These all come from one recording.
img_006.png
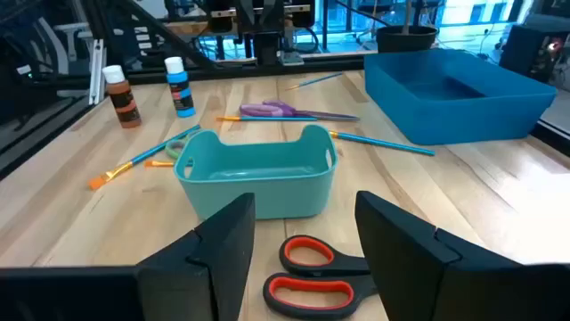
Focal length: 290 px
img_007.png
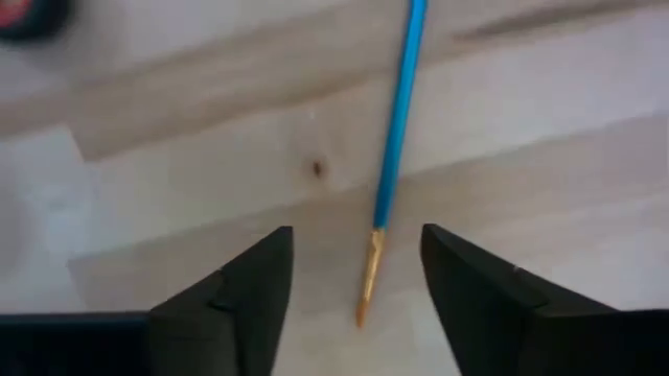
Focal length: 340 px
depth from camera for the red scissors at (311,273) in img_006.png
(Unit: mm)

228

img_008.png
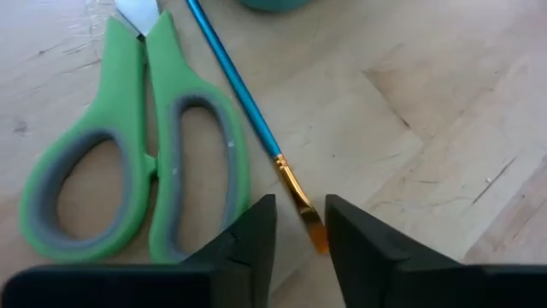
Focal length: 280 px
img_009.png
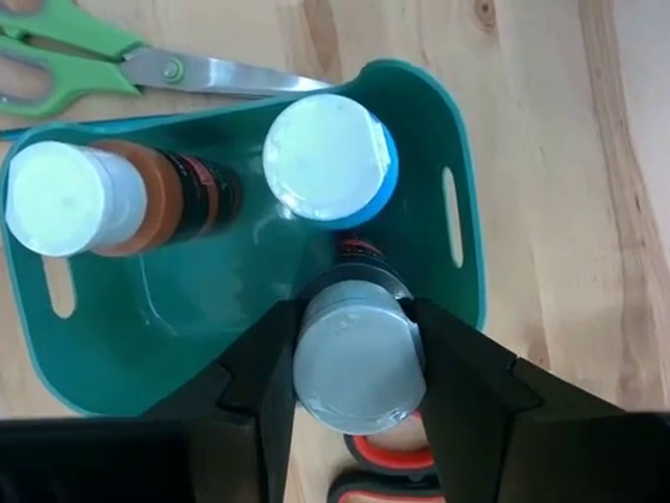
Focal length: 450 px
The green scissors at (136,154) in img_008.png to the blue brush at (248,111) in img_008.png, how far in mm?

39

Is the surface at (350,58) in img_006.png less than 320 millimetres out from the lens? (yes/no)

No.

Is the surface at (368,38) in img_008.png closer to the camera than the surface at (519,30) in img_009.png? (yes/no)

Yes.

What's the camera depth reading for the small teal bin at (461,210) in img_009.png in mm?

144

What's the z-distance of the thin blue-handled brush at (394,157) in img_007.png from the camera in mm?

116

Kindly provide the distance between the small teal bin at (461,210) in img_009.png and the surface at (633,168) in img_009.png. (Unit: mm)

94

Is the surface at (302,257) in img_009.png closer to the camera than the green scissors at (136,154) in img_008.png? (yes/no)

No.

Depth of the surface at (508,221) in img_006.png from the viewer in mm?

273

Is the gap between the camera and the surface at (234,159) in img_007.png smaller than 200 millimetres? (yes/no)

Yes.

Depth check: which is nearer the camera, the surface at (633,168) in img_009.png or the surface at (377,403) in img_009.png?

surface at (377,403) in img_009.png

